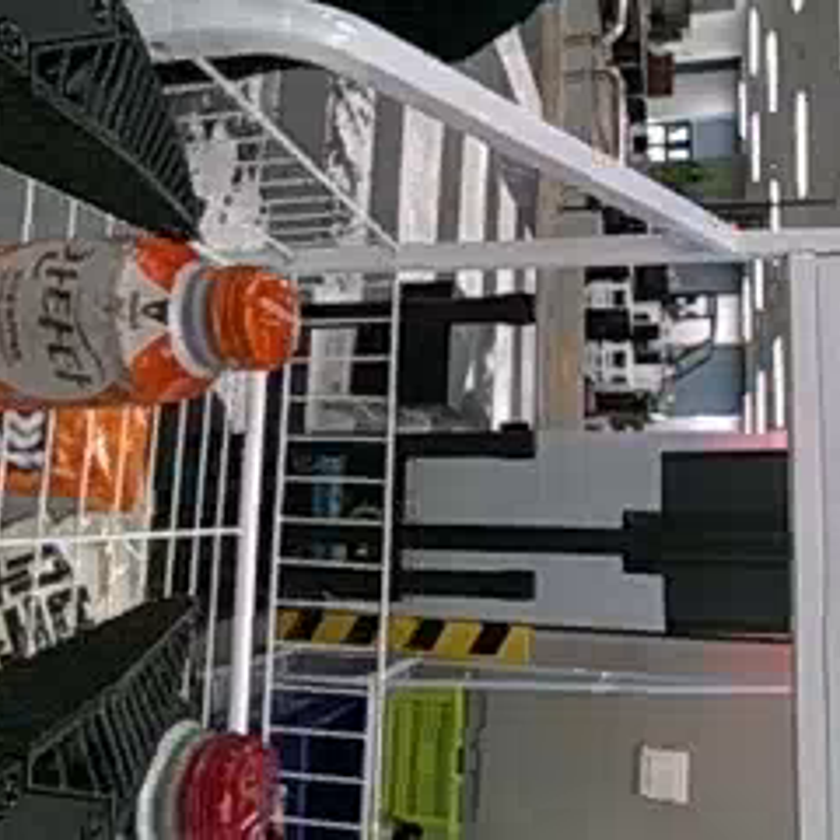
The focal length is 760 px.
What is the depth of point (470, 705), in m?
1.825
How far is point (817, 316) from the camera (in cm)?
43.7
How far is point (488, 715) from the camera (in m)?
2.059
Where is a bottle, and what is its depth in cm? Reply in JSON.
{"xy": [75, 323], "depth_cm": 25.4}
